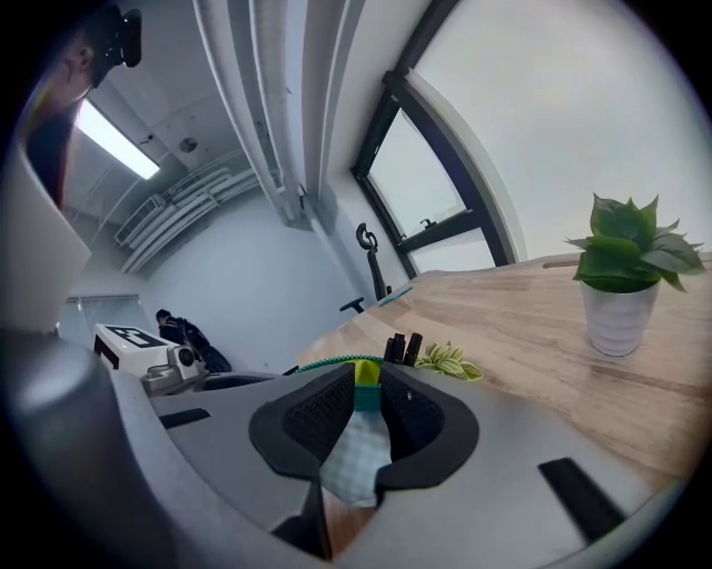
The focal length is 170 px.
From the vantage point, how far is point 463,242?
0.896 meters

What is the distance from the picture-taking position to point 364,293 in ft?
6.822

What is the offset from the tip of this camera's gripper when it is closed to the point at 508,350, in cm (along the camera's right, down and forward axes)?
(22.6, 5.1, 9.3)

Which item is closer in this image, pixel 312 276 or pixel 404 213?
pixel 404 213

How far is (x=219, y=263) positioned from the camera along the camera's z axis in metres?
1.964

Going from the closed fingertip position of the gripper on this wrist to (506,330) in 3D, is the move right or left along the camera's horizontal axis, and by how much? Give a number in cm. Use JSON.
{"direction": "right", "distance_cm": 25.3}

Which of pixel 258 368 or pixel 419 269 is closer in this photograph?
pixel 419 269

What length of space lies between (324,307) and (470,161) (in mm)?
2164

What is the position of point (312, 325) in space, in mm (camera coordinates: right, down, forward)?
(-735, 592, 2230)

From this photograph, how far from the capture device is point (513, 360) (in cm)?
18.0

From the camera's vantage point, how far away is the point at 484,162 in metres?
0.566

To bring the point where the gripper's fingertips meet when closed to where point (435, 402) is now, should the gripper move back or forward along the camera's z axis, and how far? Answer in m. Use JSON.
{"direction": "back", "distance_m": 0.046}

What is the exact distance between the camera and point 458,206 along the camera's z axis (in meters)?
0.825

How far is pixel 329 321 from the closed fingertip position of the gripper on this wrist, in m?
2.283

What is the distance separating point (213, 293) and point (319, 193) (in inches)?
81.25

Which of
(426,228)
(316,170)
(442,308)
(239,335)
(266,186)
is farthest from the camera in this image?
(239,335)

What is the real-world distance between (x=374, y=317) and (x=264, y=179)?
1.457 metres

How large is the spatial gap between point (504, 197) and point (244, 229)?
2800 millimetres

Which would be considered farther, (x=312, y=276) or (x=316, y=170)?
(x=312, y=276)

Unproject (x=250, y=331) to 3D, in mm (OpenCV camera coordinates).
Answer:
(-1608, 695, 2052)

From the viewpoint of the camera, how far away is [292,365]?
2.160 metres

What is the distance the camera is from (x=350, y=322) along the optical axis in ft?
2.538

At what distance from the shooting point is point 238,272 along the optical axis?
2.027 m

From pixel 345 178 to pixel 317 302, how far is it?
157.5cm

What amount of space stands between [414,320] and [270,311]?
86.82 inches

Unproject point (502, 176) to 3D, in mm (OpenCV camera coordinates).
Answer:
(594, -462, 534)

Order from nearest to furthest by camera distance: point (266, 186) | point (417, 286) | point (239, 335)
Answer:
1. point (417, 286)
2. point (266, 186)
3. point (239, 335)
